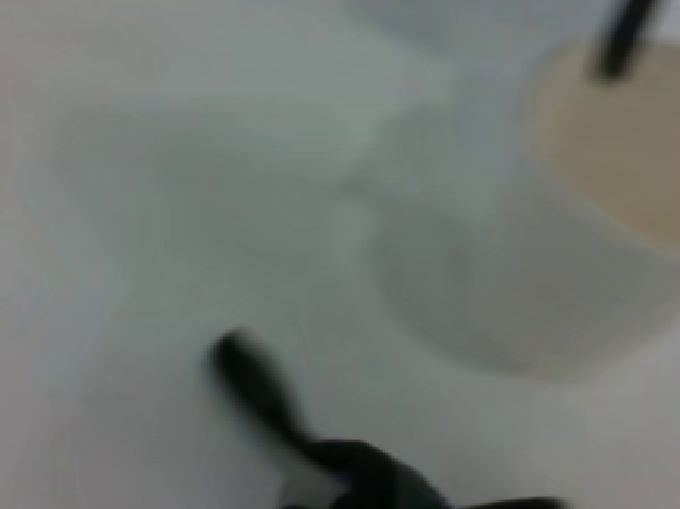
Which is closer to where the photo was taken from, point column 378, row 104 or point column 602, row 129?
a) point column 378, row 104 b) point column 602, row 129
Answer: b
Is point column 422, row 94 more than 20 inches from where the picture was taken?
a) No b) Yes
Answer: a
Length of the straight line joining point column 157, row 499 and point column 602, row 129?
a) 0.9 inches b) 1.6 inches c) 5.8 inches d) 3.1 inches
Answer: c
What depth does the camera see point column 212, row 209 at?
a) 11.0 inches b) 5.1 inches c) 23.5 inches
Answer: a
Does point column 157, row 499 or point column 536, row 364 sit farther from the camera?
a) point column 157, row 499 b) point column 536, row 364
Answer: b
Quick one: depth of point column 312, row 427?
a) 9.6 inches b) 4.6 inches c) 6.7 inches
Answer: a
